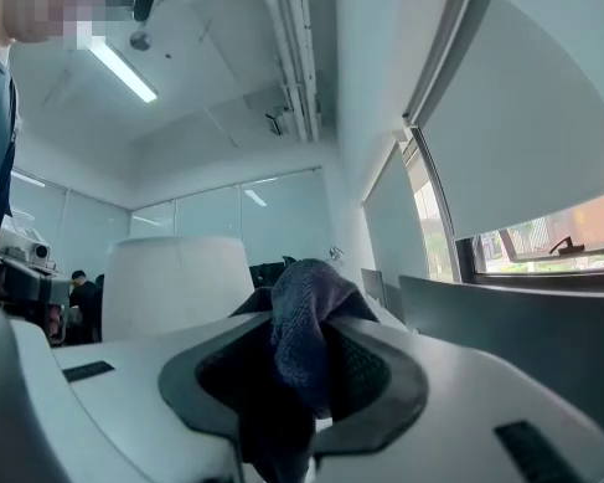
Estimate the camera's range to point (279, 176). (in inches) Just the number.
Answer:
97.0
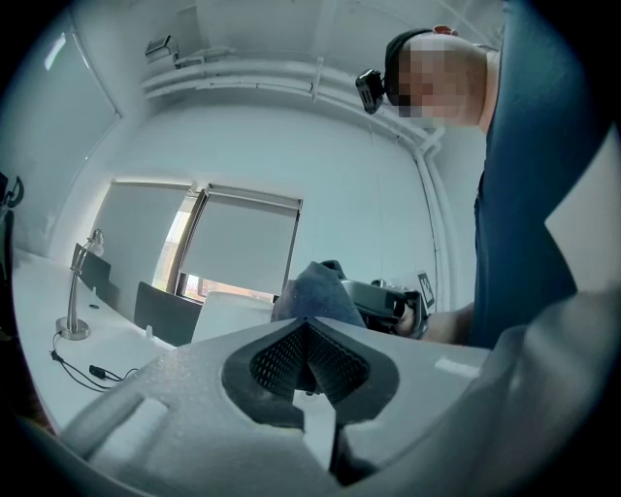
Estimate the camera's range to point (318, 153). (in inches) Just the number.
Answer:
39.4
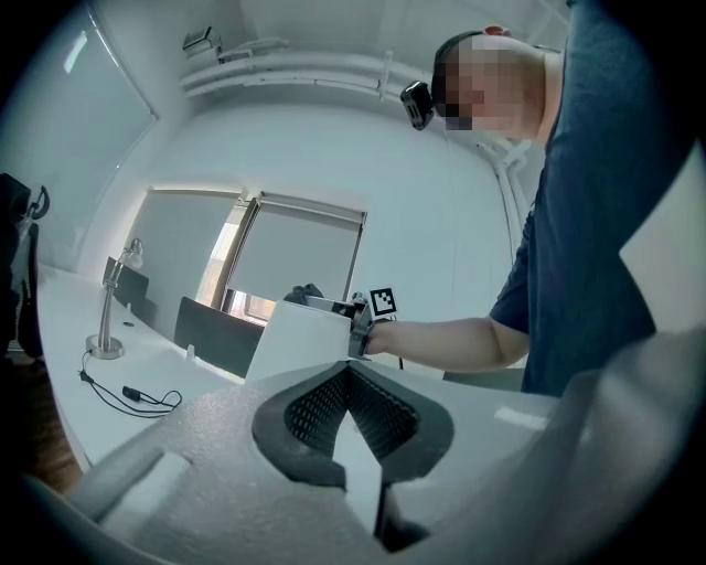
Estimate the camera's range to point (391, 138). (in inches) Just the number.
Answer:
39.5
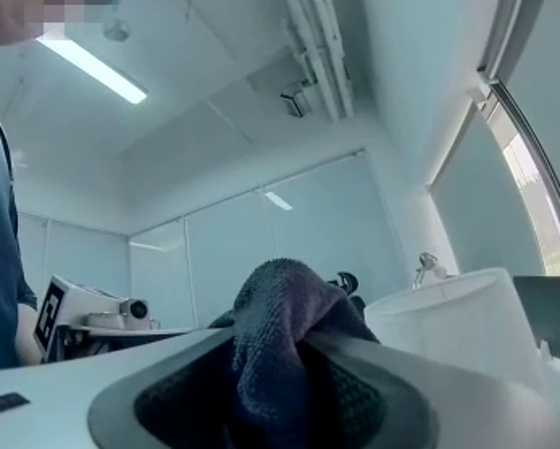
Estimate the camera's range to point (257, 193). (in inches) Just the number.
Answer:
108.6
